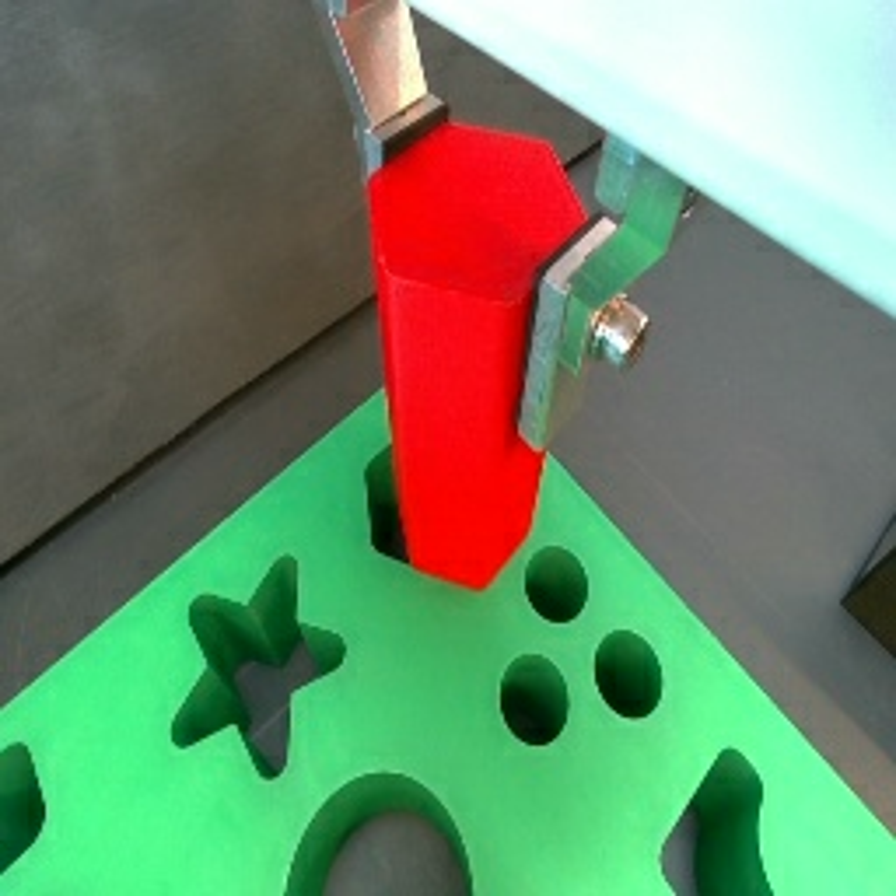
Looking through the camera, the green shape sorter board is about nineteen centimetres away.
